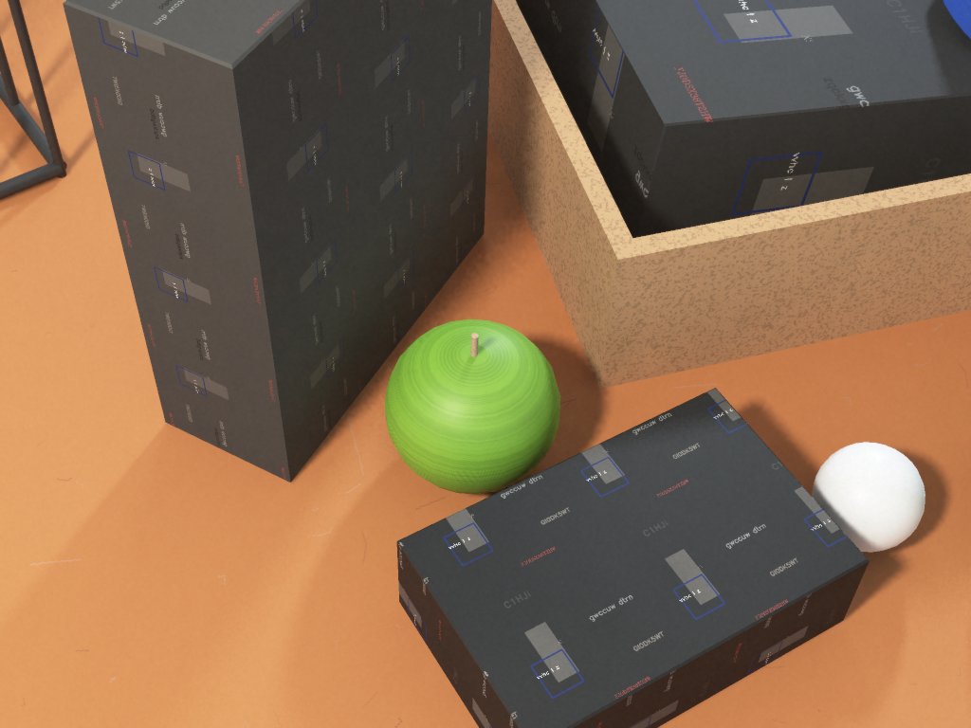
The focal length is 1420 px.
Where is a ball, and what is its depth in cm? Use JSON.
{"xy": [870, 495], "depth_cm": 49.7}
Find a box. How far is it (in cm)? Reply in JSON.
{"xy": [629, 576], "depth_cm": 46.7}
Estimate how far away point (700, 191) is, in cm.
58.8
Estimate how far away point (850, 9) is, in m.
0.621
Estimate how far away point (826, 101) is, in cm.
57.5
